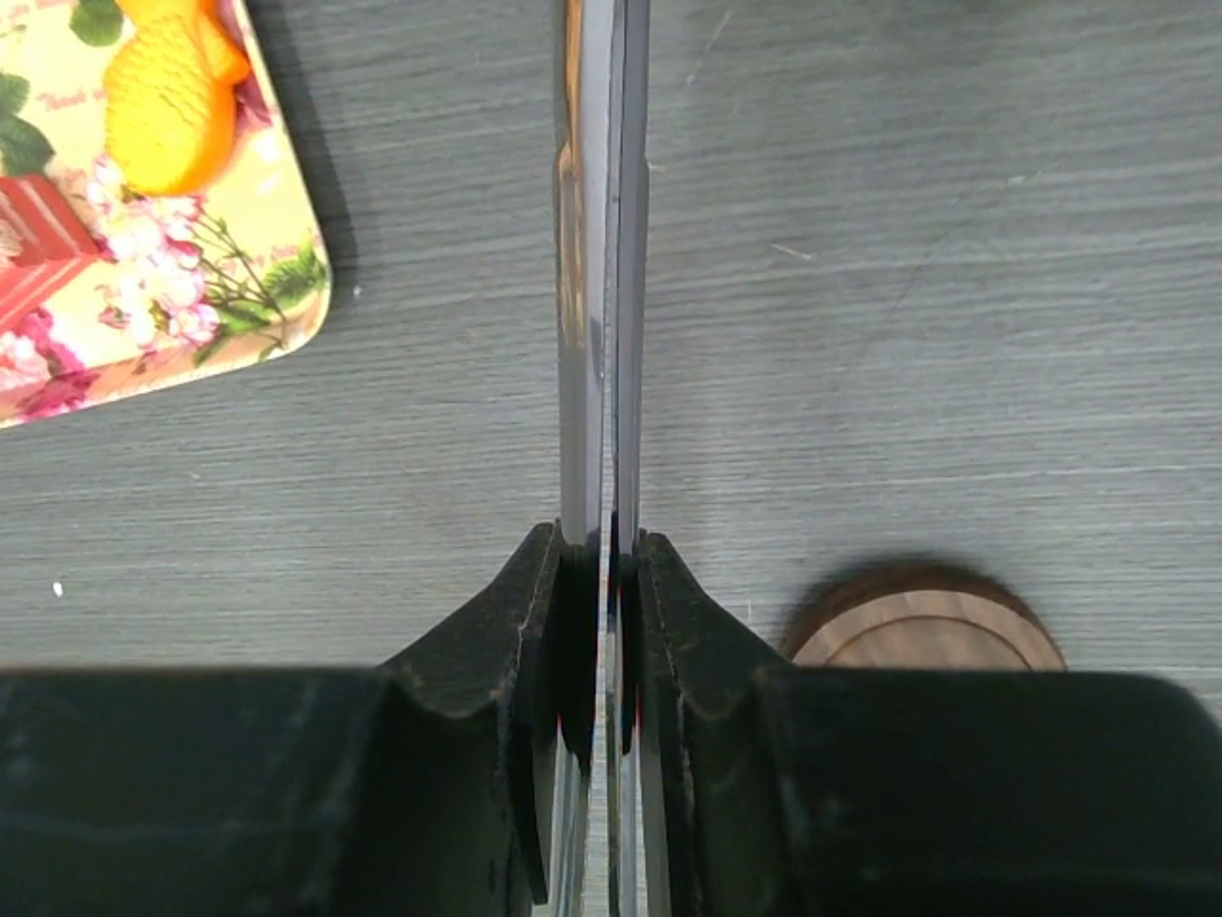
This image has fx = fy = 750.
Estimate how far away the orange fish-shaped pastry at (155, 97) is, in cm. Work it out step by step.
True size ≈ 3.3 cm
Edge pixels: (107, 97), (233, 97)
Apparent size = 233 - 107 = 126 px
Distance from the camera = focal length * true size / apparent size = 750 * 3.3 / 126 = 19.6 cm
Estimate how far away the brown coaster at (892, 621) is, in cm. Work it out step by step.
True size ≈ 6.5 cm
Edge pixels: (811, 617), (1038, 621)
Apparent size = sqrt((1038 - 811)^2 + (621 - 617)^2) = 227 px
Distance from the camera = focal length * true size / apparent size = 750 * 6.5 / 227 = 21.5 cm
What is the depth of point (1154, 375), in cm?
20.8
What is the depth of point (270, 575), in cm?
26.5
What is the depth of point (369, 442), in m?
0.244
